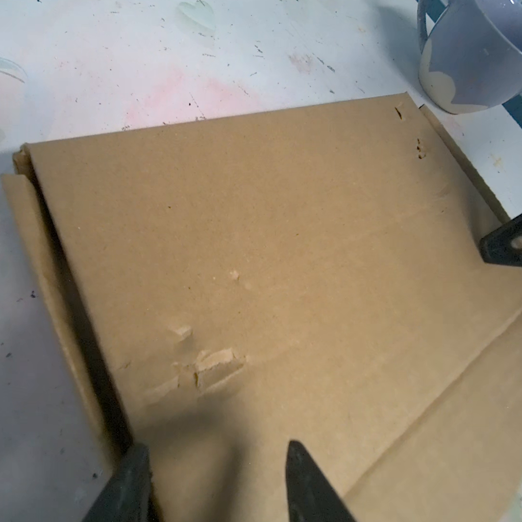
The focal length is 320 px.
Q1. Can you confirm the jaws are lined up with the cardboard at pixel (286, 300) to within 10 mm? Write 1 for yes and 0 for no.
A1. 0

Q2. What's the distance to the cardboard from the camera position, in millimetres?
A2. Around 145 mm.

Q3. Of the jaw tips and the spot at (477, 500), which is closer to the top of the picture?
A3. The jaw tips.

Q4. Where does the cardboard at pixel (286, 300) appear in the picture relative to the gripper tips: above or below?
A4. Above.

